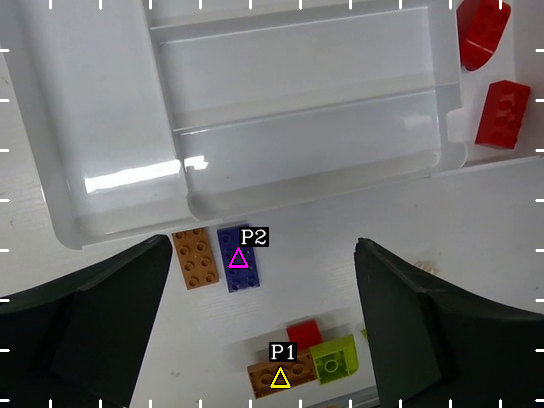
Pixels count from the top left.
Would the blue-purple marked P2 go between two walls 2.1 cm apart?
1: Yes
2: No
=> 2
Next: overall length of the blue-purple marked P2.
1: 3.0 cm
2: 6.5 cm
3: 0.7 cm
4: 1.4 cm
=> 2
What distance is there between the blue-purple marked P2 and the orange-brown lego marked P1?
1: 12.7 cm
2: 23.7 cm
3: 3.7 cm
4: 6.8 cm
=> 1
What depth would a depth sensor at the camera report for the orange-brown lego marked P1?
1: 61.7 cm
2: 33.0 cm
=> 2
